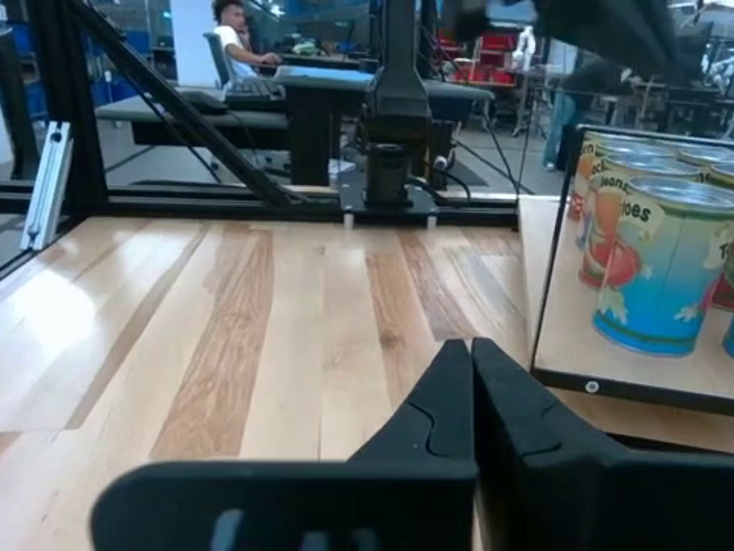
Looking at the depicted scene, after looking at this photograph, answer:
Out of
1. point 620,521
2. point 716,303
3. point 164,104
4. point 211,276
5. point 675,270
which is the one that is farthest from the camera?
point 164,104

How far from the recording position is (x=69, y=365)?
35.3cm

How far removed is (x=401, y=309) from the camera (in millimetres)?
443

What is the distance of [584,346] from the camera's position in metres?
0.307

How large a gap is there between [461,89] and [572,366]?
902 millimetres

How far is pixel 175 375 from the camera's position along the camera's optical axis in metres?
0.345

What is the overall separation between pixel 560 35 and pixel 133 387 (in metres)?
0.344

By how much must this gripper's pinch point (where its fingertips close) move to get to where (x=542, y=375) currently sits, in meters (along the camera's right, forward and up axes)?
(0.083, 0.177, -0.041)

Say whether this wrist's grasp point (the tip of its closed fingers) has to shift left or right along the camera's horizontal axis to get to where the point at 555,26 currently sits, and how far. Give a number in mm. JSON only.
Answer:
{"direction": "right", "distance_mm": 88}

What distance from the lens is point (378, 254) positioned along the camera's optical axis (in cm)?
55.9

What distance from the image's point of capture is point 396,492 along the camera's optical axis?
0.034 m

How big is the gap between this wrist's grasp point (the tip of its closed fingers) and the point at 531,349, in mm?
216

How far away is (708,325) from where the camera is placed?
0.314 metres

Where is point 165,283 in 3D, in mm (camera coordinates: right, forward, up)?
(-182, 470, -8)

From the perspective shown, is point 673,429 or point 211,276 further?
point 211,276

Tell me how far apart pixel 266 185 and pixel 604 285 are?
44.1 centimetres

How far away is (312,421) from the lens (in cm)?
30.6

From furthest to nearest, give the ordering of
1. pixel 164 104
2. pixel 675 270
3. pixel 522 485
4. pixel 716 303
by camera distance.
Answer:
pixel 164 104 > pixel 716 303 > pixel 675 270 > pixel 522 485

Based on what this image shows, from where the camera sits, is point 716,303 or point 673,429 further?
point 716,303

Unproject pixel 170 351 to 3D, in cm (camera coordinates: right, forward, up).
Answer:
(-14.1, 37.2, -5.5)

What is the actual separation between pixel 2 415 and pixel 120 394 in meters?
0.059

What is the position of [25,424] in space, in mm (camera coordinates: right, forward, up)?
(-193, 298, -85)

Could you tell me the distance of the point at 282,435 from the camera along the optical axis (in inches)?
11.61

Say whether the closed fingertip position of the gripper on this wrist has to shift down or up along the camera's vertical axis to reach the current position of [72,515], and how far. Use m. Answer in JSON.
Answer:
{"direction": "down", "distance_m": 0.093}

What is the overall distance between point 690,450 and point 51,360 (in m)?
0.420

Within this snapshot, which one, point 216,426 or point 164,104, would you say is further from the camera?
point 164,104

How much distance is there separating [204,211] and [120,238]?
106mm
